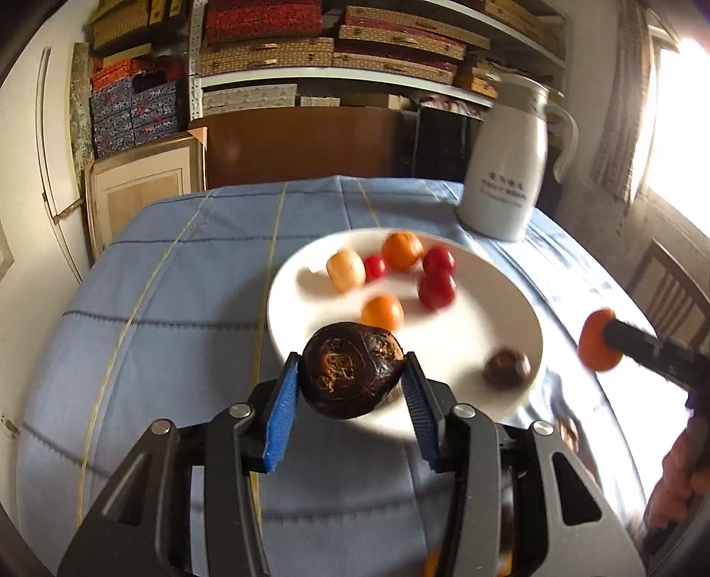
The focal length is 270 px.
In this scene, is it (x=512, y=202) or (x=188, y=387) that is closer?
(x=188, y=387)

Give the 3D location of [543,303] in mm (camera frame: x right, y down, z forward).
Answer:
(259, 15, 302)

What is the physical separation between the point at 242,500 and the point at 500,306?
291mm

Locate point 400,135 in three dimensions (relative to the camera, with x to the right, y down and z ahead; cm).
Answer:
(21.2, -67.4, 102.6)

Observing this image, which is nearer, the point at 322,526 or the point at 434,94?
the point at 322,526

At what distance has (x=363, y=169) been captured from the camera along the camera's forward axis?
3.571ft

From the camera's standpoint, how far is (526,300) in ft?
0.81

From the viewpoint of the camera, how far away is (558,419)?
17.6cm

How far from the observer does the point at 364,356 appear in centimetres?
10.9

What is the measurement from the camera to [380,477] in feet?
0.49

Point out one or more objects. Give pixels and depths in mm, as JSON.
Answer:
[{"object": "dark brown fruit", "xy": [351, 373], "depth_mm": 105}, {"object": "blue checked tablecloth", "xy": [178, 275], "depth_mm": 288}, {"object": "white plate", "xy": [510, 302], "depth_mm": 258}, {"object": "white thermos jug", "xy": [510, 164], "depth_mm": 349}]

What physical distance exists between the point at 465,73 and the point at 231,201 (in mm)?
1191

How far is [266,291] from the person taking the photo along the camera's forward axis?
0.921 ft

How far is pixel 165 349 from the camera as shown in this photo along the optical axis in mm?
209

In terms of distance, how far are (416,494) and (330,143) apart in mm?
1144

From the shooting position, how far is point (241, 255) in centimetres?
32.9

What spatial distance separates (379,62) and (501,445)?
123.5 cm

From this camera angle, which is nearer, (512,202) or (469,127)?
(512,202)
